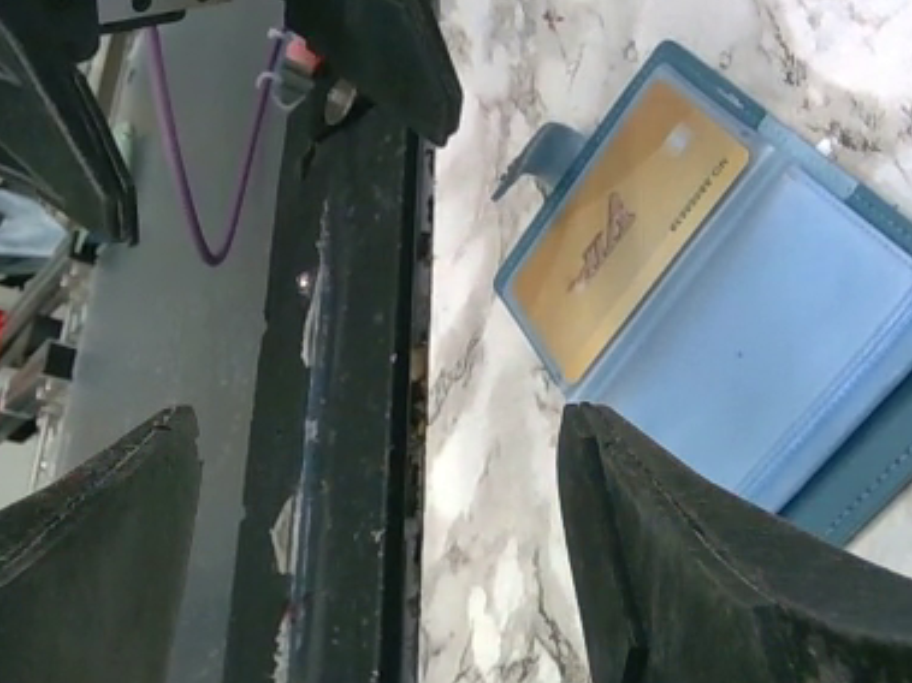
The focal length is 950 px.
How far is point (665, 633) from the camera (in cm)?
9.2
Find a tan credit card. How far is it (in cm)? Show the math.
Position in the image: (670, 162)
Opposite edges: (538, 336), (706, 113)
Apparent size = sqrt((706 - 538)^2 + (336 - 113)^2) = 279 px
Actual size: about 8.6 cm
Distance = focal length * actual size / apparent size = 950 * 8.6 / 279 = 29.3 cm
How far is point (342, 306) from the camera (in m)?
0.447
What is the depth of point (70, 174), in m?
0.189
